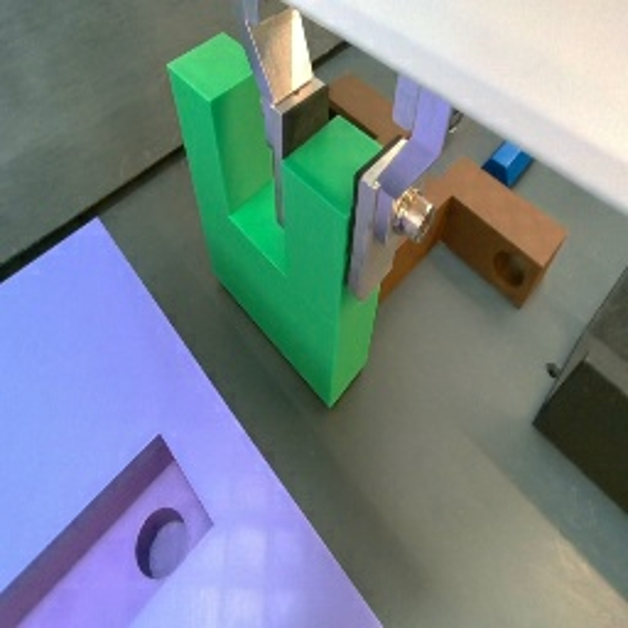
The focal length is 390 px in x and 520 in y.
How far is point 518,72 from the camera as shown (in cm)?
6.3

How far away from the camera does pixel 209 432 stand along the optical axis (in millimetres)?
141

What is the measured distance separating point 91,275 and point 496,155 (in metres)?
0.260

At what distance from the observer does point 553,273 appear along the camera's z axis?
0.245 m

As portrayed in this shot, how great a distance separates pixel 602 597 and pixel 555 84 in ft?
0.588

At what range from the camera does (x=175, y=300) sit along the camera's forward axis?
0.779 ft

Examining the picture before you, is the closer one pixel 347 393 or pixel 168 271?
pixel 347 393

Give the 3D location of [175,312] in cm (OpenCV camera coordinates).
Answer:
(-8.0, -0.2, 23.3)

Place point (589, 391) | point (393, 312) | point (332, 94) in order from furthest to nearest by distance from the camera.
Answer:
point (332, 94) > point (393, 312) > point (589, 391)

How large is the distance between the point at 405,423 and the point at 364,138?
0.363 feet

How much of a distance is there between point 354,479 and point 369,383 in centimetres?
4.1

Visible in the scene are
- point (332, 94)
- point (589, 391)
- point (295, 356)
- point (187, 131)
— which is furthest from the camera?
point (332, 94)

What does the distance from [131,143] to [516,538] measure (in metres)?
0.300

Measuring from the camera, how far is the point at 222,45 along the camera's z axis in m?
0.179

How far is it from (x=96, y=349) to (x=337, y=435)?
115 mm

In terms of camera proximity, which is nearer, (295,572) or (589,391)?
(295,572)

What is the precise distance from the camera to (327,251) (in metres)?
0.143

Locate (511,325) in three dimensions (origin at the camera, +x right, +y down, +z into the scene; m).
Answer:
(0.122, 0.004, 0.227)

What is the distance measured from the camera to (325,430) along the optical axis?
0.651 ft

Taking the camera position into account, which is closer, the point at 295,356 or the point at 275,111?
the point at 275,111

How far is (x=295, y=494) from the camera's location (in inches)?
7.24

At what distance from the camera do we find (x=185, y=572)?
0.393 feet

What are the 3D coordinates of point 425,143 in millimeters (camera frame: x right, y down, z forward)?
(32, -35, 103)
